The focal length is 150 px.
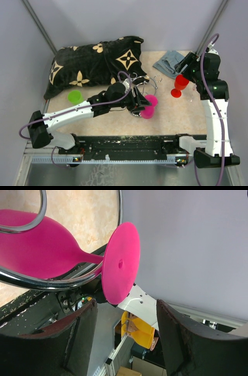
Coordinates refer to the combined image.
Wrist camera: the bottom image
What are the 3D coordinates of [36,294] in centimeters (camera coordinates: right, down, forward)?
(-20.0, 2.5, 33.6)

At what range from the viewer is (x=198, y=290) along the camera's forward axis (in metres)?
0.66

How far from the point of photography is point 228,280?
0.59 metres

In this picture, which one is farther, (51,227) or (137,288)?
(137,288)

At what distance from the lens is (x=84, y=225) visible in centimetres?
42.1

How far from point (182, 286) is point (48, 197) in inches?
23.26

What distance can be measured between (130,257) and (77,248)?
62 millimetres

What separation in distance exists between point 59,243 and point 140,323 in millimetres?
717

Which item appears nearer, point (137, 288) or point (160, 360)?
point (137, 288)

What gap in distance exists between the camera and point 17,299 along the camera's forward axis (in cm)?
29.9

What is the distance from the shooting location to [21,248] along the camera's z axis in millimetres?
147

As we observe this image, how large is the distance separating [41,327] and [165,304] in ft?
1.11

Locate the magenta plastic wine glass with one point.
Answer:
[120, 263]

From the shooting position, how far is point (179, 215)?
54.5 centimetres

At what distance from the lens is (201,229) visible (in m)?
0.54

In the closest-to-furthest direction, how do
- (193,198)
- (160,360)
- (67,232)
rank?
(67,232), (193,198), (160,360)

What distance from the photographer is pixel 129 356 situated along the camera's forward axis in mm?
4187

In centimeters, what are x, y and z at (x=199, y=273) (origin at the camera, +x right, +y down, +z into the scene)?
(30.2, -3.9, 62.3)

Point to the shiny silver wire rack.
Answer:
(42, 284)
